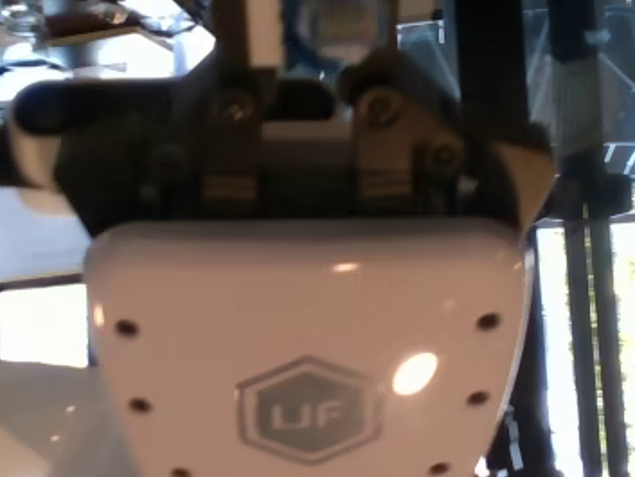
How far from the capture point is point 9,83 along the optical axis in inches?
83.66

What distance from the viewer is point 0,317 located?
238.6 cm

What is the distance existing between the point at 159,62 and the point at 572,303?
1.074 m

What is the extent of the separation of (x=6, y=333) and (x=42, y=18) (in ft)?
2.913

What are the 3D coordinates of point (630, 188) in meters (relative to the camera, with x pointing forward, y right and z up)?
(2.610, 0.749, 0.120)

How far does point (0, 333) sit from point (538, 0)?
1480 millimetres

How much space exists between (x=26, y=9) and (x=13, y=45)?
0.178 meters

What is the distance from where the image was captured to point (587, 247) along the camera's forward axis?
8.147 ft

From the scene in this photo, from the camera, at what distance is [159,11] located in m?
1.789

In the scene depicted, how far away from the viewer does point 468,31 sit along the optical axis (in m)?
2.425

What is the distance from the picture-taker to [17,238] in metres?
2.215

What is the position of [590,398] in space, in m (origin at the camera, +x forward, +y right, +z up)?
(2.400, 0.603, -0.353)

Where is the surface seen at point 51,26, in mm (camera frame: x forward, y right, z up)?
(1823, -437, 348)

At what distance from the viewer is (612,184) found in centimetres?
262.0

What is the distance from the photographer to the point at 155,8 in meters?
1.770

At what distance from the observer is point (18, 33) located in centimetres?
185.1
